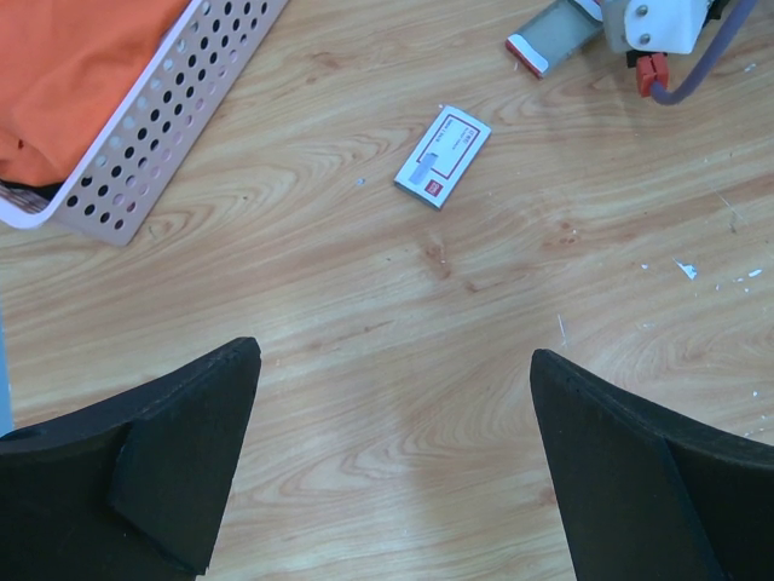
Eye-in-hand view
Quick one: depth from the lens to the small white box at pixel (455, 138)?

331 millimeters

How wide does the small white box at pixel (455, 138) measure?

39 millimeters

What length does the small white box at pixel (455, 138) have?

69 millimeters

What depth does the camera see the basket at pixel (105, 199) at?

306 millimeters

